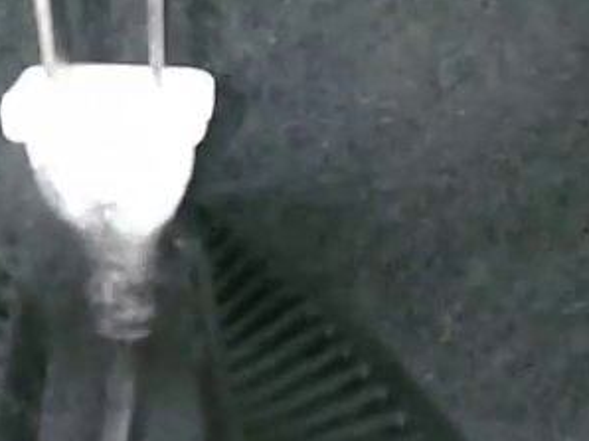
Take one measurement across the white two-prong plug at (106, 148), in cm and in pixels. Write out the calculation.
Real size ≈ 2.4 cm
Opposite edges: (2, 121), (190, 171)
Size in pixels = √((190 - 2)² + (171 - 121)²) = 195 px
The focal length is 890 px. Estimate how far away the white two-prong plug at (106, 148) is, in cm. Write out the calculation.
Distance = focal length · real size / size in pixels = 890 · 2.4 / 195 = 11.0 cm
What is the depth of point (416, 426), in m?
0.088
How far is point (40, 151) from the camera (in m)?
0.109
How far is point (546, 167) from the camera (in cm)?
11.7
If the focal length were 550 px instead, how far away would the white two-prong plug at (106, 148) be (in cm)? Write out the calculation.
Distance = focal length · real size / size in pixels = 550 · 2.4 / 195 = 6.8 cm
